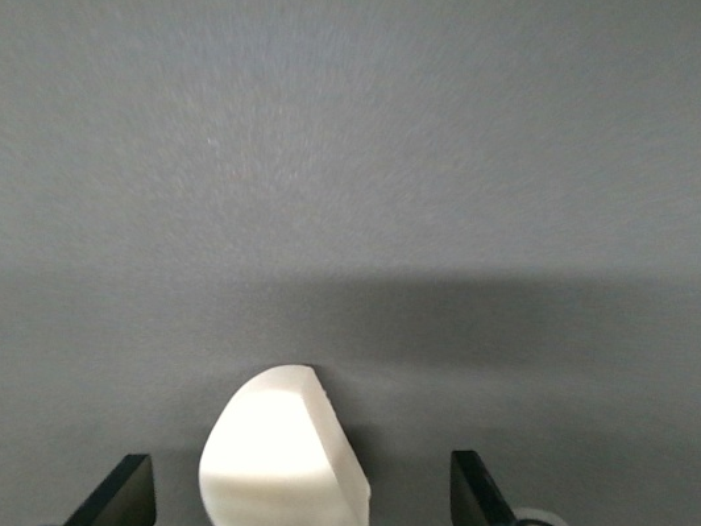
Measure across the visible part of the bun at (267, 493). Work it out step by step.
True span: about 4.8 cm
Edge pixels: (211, 520), (354, 452)
Span in pixels = sqrt((354 - 211)^2 + (520 - 452)^2) = 158 px
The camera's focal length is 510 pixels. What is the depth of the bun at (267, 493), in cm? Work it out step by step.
Distance = focal length * true span / span in pixels = 510 * 4.8 / 158 = 15.5 cm
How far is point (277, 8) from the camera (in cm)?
15.8
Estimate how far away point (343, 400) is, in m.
0.17
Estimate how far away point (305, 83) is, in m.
0.16
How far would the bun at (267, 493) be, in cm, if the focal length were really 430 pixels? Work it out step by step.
Distance = focal length * true span / span in pixels = 430 * 4.8 / 158 = 13.1 cm
